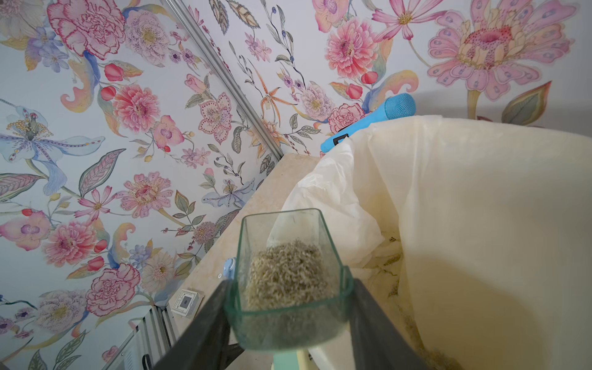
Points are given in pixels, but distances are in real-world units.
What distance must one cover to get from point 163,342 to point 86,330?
10.21 inches

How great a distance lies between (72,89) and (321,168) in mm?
723

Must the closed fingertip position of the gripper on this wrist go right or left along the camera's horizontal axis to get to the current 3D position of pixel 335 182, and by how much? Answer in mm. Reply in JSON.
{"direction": "right", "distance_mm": 57}

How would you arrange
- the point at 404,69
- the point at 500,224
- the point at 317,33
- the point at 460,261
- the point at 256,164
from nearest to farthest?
the point at 500,224 → the point at 460,261 → the point at 404,69 → the point at 317,33 → the point at 256,164

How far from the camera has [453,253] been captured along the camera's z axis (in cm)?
26.3

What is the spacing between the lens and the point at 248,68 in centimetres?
68.9

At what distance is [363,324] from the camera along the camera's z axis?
7.6cm

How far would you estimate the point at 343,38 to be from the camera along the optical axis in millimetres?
421

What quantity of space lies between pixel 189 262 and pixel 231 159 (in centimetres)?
42.4

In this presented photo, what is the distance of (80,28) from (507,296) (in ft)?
3.255

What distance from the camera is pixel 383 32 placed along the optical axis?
36.7 cm

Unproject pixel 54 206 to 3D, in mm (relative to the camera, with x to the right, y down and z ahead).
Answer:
(-653, 77, 574)

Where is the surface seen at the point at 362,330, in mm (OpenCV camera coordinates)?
(28, 54, 78)

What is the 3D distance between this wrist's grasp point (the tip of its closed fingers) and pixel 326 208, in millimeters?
172

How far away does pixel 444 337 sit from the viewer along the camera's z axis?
10.99 inches

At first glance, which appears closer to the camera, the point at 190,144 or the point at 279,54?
the point at 279,54

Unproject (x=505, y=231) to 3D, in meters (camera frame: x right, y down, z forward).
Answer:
(0.228, 0.053, 0.217)

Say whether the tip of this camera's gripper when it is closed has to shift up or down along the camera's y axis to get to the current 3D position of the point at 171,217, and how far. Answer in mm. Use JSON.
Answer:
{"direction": "down", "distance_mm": 89}

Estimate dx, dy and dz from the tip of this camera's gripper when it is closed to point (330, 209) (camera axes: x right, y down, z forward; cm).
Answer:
(5.2, -1.3, 16.5)

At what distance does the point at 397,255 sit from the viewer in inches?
14.37

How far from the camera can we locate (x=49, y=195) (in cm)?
56.5

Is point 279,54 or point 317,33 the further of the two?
point 279,54

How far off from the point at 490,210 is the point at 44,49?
94.3 centimetres

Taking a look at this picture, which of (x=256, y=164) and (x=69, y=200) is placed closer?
(x=69, y=200)

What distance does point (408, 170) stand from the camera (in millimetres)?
273

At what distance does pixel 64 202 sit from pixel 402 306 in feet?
2.850

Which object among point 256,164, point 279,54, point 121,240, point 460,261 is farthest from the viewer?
point 256,164
